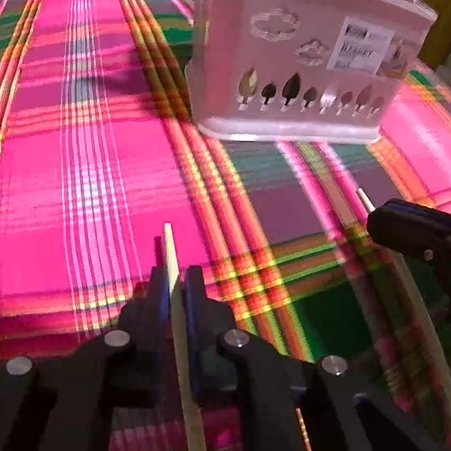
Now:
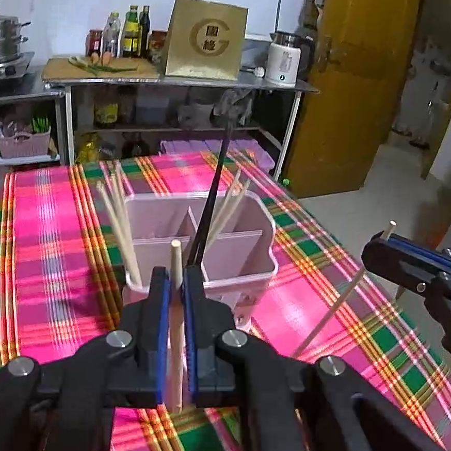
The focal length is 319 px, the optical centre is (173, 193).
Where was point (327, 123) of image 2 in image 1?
hidden
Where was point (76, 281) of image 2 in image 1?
[113, 57]
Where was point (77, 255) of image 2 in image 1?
[118, 35]
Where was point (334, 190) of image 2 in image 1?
hidden
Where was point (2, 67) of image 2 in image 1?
out of view
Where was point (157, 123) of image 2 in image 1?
out of view
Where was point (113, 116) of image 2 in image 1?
out of view
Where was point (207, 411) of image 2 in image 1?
[342, 255]
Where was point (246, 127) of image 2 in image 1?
hidden
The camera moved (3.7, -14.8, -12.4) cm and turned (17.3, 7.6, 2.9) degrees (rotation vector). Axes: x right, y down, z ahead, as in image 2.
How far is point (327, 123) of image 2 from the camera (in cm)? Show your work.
In image 1: hidden, so can't triangulate
Depth ≈ 154.6 cm
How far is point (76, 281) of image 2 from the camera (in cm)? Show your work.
In image 1: (113, 57)
Lens distortion: too large to triangulate
Depth ≈ 38.9 cm
